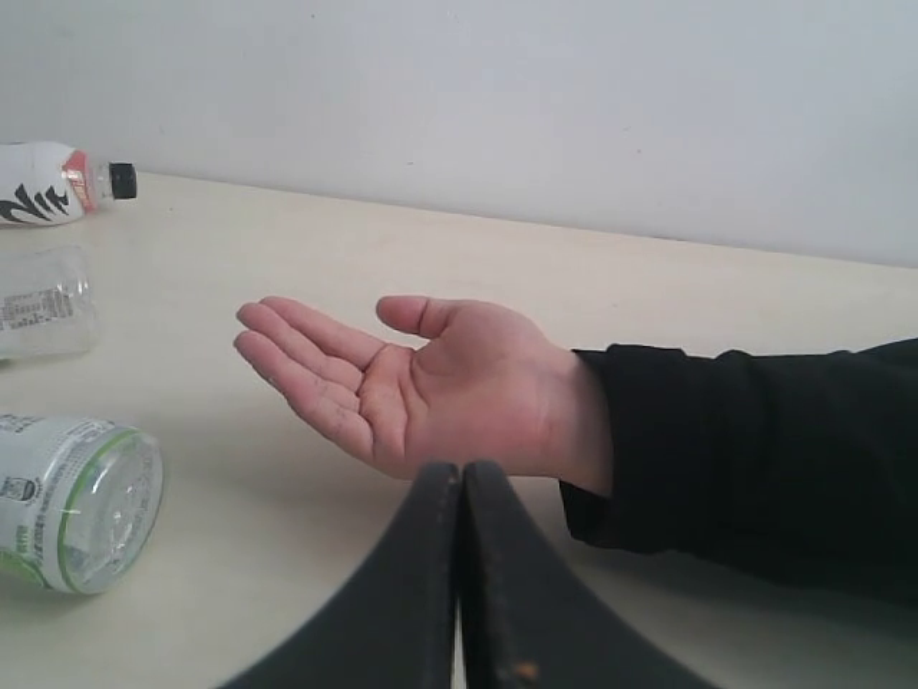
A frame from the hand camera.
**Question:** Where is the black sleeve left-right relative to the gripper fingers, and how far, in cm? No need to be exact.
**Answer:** right by 11

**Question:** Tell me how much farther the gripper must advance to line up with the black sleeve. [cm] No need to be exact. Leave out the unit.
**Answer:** 12

